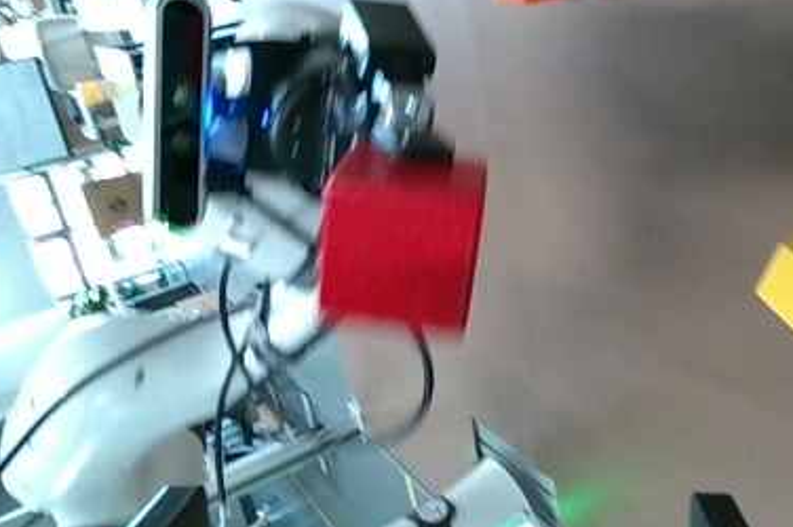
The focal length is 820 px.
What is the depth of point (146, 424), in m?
0.679
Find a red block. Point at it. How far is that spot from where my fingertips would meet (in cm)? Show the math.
Where the fingertips would meet: pixel (457, 509), depth ~ 16.4 cm
Red block: pixel (401, 235), depth ~ 34.0 cm
Ahead = object depth - fingertip depth = 34.0 - 16.4 = 17.6 cm
Right of the fingertips ~ -3.5 cm
Down from the fingertips ~ -5.0 cm
Straight-line distance = sqrt(ahead**2 + right**2 + down**2) = sqrt(17.6**2 + (-3.5)**2 + (-5.0)**2) = 18.6 cm
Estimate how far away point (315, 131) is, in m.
0.418
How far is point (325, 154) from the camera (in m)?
0.415
